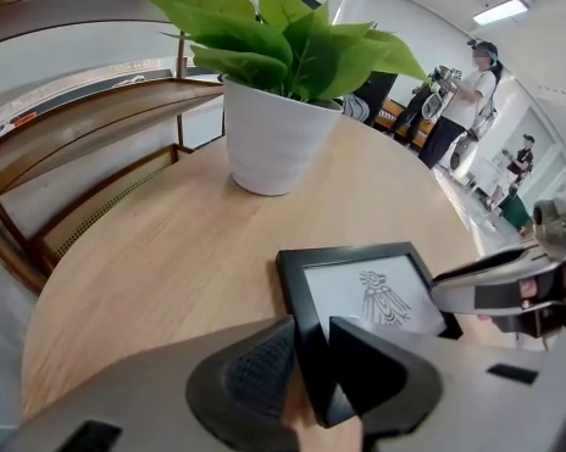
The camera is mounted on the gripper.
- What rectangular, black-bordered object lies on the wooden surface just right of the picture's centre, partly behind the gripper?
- A picture frame
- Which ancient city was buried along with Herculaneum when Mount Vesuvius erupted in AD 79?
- Pompeii
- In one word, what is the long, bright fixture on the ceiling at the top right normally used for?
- Lighting
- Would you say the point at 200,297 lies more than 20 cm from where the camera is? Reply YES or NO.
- NO.
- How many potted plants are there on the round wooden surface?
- There is one potted plant.
